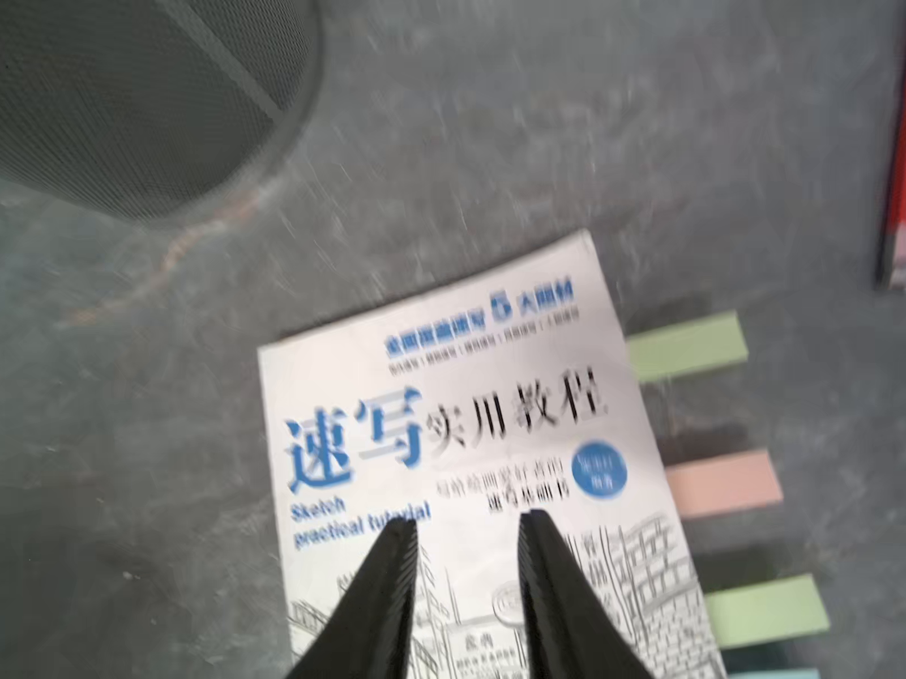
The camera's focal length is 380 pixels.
To swap the pale green sticky note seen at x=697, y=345 and the book, which way should someone at the camera slide the book, left or right?
right
Is 'go right' good advice for getting the gripper to the pale green sticky note, judging by the camera view?
yes
